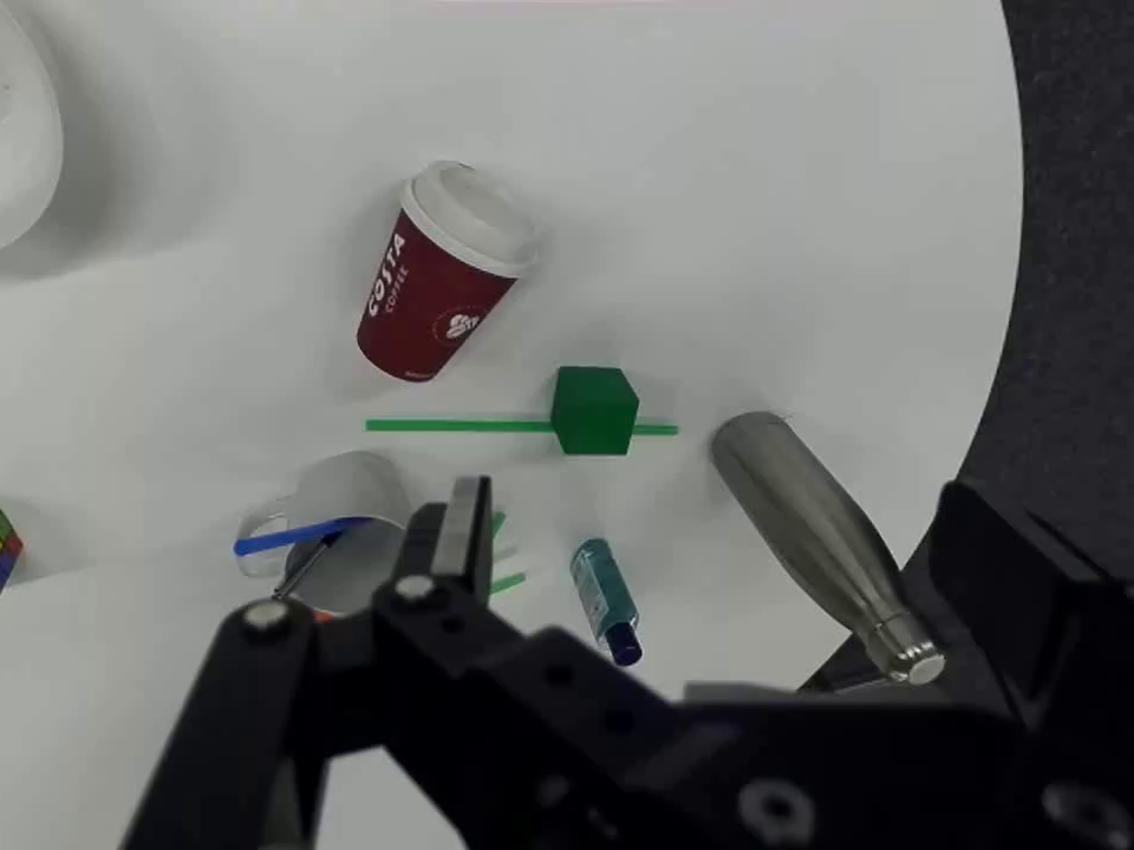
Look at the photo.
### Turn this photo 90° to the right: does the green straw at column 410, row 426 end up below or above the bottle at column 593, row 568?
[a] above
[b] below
a

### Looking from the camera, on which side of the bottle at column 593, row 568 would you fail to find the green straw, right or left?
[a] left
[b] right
b

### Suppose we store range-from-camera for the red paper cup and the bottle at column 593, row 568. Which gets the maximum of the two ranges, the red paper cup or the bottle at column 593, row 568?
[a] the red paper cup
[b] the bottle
b

